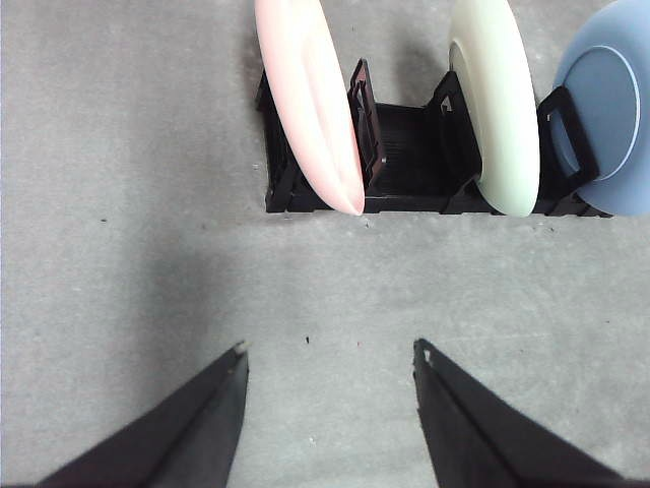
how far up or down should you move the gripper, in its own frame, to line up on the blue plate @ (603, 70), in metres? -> 0.072 metres up
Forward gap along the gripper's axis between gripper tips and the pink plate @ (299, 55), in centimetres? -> 17.9 centimetres
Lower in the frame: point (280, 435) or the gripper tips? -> point (280, 435)
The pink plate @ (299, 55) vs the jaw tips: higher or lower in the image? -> higher
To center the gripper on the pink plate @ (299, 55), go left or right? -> left
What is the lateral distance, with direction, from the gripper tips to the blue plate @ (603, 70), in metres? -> 0.239 metres to the right
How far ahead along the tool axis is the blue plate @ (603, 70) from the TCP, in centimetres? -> 33.3 centimetres
